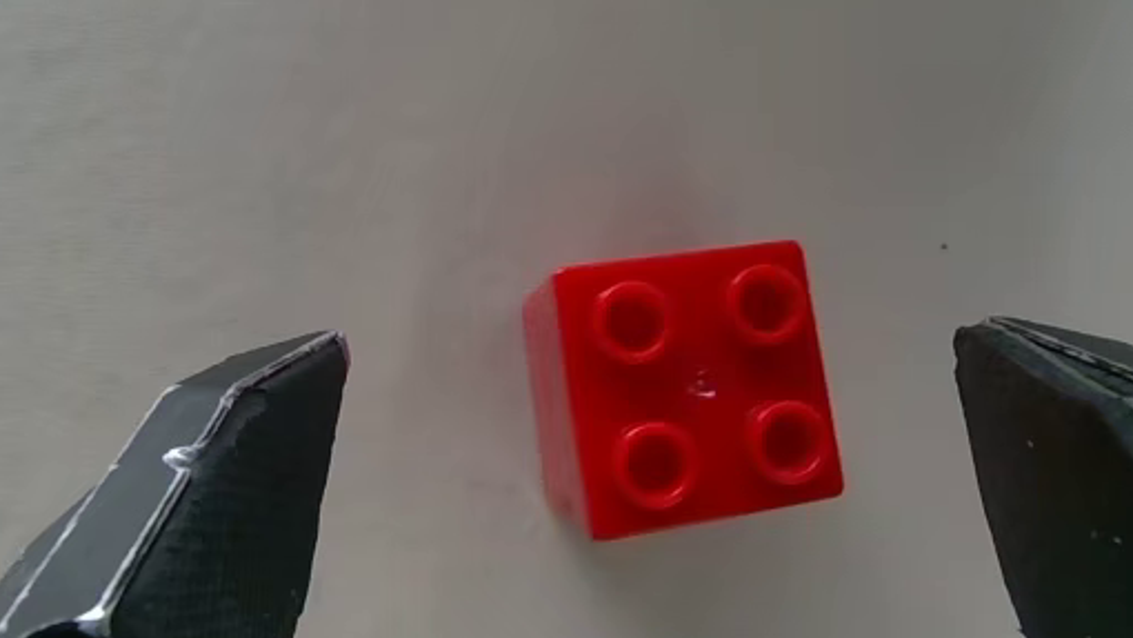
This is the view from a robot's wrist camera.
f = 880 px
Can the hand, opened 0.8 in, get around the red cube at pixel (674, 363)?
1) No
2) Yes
1)
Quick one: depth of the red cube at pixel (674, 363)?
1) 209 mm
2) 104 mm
2)
